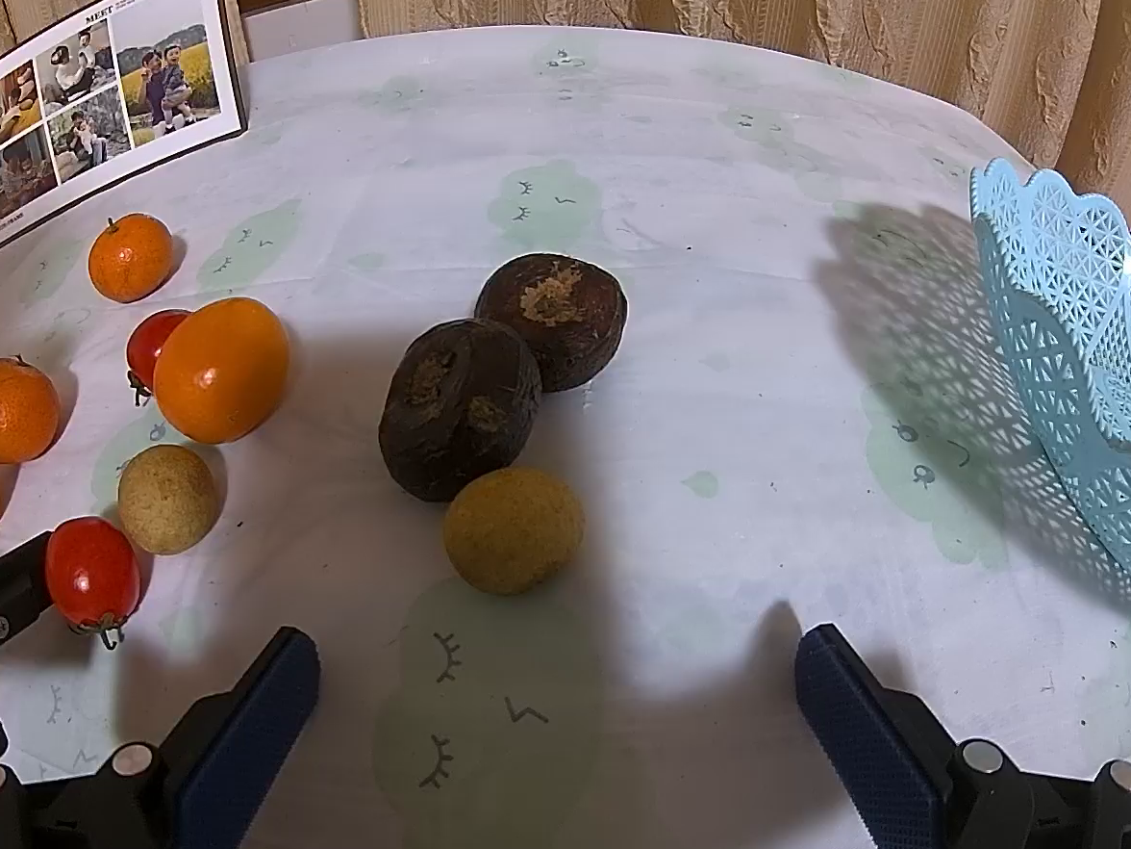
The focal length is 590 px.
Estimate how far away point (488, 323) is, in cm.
13.0
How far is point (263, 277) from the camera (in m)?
0.196
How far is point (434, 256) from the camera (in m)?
0.197
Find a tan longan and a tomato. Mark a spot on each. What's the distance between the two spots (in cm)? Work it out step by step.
Tan longan: at (513, 530), depth ≈ 11.1 cm
Tomato: at (92, 571), depth ≈ 10.3 cm
Difference in the image plane ≈ 9.8 cm
Depth difference = 11.1 - 10.3 = 0.8 cm
Straight-line distance = √(difference in the image plane² + depth difference²) = √(9.8² + 0.8²) = 9.8 cm
